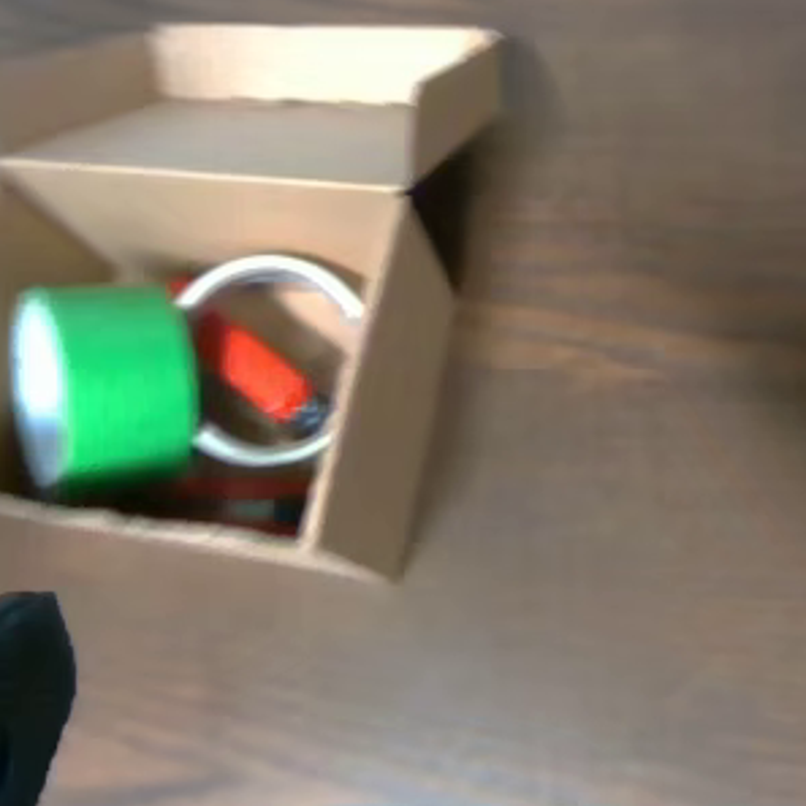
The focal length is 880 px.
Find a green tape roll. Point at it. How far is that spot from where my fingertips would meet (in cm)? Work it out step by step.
Where the fingertips would meet: at (481, 656), depth: about 9.5 cm
Green tape roll: at (107, 389), depth: about 32.9 cm
Ahead = object depth - fingertip depth = 32.9 - 9.5 = 23.4 cm
Right of the fingertips: about -14.1 cm
Down from the fingertips: about -1.4 cm
Straight-line distance = sqrt(ahead^2 + right^2 + down^2) = sqrt(23.4^2 + (-14.1)^2 + (-1.4)^2) = 27.4 cm
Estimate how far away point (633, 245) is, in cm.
41.6
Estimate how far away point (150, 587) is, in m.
0.392
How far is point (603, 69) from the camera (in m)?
0.460
